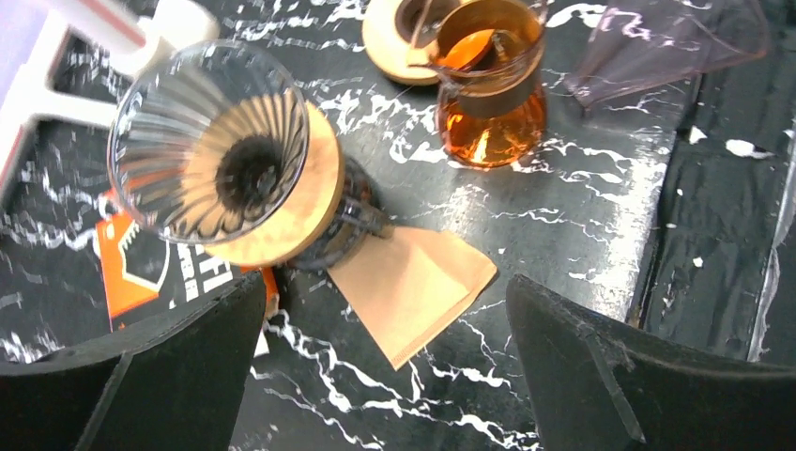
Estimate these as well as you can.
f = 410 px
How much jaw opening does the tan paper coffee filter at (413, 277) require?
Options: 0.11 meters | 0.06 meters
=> 0.11 meters
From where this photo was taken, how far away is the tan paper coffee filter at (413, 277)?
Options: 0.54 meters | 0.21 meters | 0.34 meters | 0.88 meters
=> 0.34 meters
